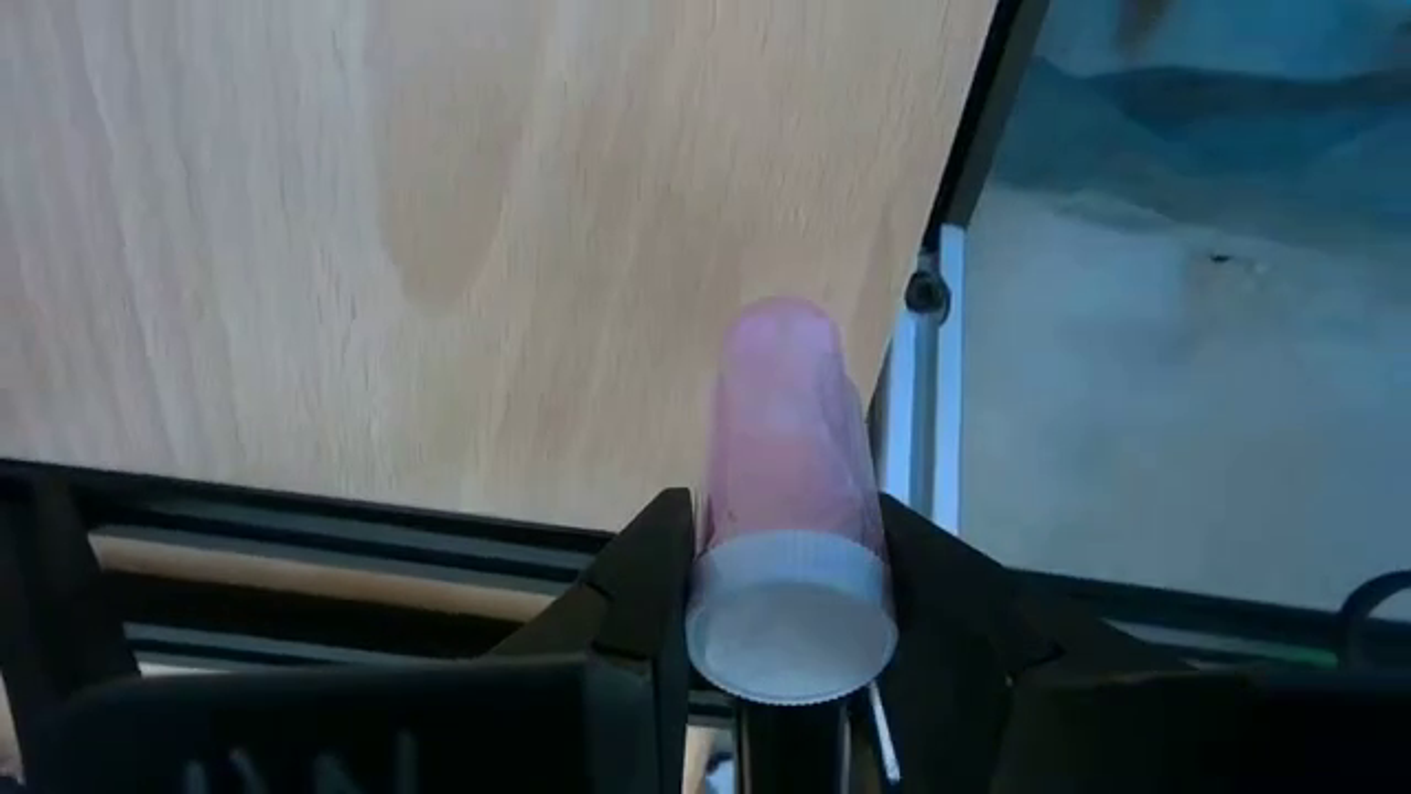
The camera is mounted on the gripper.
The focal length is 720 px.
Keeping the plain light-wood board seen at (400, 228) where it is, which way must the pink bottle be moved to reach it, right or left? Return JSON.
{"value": "left"}
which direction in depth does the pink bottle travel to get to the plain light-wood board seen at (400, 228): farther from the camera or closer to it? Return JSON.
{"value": "farther"}
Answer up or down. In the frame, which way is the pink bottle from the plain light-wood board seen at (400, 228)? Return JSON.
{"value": "down"}
